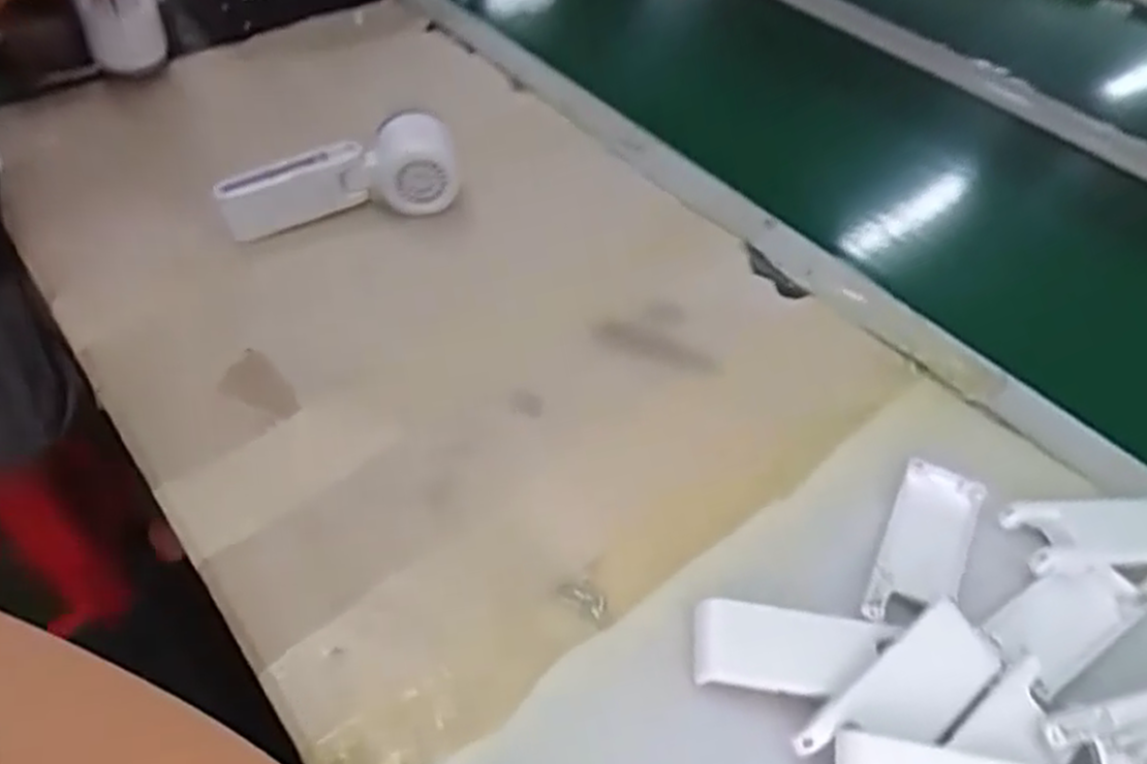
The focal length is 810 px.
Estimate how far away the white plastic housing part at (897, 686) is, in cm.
35.2
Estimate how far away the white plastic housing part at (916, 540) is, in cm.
41.2
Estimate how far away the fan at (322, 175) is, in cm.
57.7
